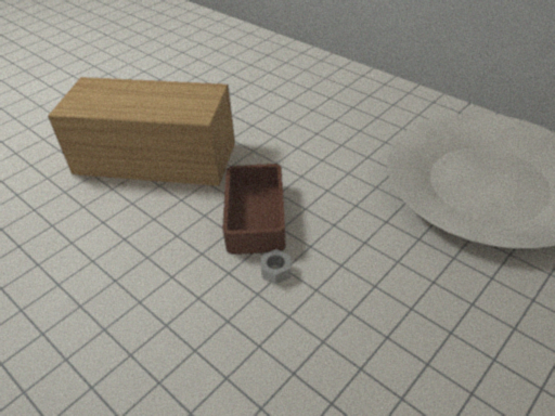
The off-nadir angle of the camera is 46 degrees.
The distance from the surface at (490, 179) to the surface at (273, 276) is 19.3 cm.
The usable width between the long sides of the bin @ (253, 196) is 3.7 cm.
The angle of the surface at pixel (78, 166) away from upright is 0 degrees.
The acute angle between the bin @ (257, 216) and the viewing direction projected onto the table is 0 degrees.
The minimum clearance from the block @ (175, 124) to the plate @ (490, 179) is 13.0 cm.
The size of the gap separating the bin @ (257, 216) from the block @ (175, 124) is 0.9 cm.
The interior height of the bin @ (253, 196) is 1.8 cm.
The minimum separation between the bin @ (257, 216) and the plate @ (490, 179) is 8.1 cm.
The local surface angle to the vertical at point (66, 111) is 88 degrees.
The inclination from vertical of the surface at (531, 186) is 90 degrees.
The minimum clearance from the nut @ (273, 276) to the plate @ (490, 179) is 9.4 cm.
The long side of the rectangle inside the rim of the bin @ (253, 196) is 6.7 cm.
